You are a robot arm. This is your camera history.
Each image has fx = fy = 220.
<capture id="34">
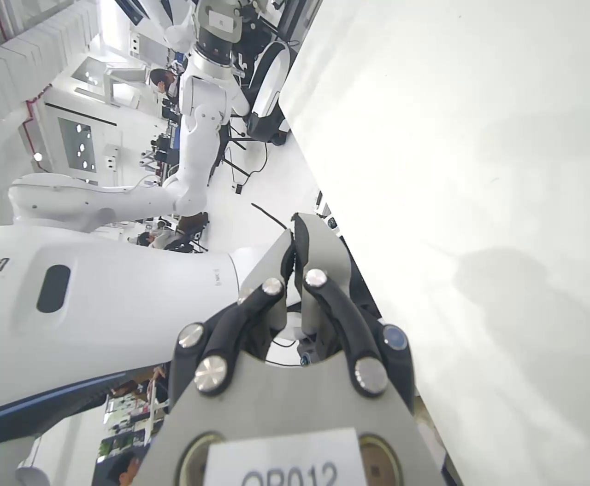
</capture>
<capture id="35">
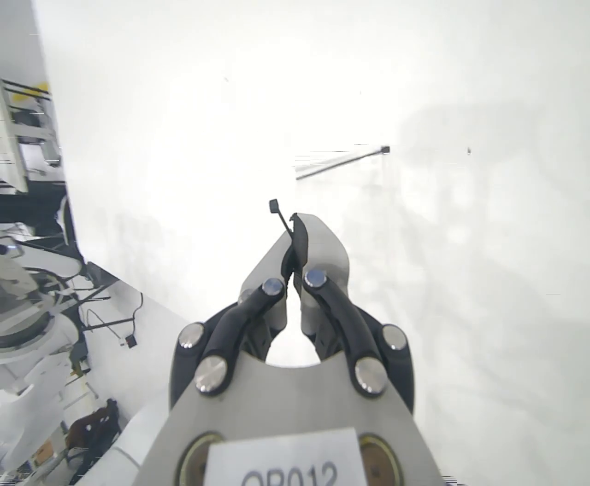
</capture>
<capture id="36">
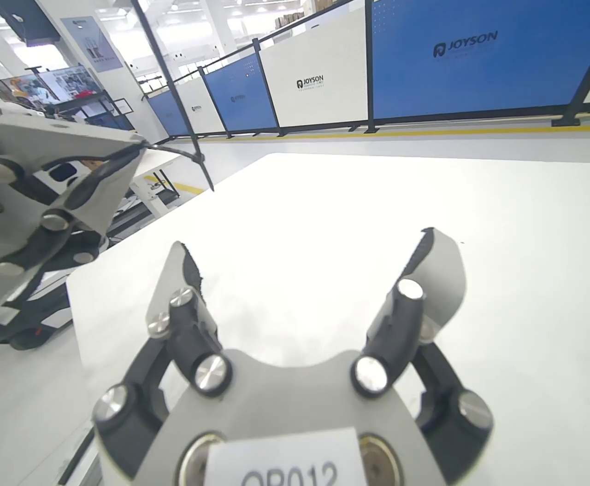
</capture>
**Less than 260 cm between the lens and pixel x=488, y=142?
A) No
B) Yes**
B) Yes

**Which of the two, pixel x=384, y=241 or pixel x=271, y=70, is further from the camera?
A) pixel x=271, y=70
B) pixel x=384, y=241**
A) pixel x=271, y=70

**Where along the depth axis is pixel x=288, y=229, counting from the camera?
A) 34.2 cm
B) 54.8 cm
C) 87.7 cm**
A) 34.2 cm

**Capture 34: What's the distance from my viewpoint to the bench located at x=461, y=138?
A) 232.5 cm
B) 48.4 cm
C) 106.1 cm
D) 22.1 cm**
D) 22.1 cm

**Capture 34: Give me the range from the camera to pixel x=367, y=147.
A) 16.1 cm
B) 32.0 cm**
B) 32.0 cm

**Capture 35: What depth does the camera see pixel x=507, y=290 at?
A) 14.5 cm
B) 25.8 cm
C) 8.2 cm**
A) 14.5 cm

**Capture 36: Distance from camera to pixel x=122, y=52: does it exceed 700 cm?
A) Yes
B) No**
B) No

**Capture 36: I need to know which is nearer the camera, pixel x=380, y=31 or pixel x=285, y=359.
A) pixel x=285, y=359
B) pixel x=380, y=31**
A) pixel x=285, y=359

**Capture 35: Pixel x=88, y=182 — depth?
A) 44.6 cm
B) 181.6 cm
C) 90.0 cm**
A) 44.6 cm

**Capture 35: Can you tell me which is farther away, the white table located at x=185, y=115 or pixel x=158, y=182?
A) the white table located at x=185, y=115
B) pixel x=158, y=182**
B) pixel x=158, y=182

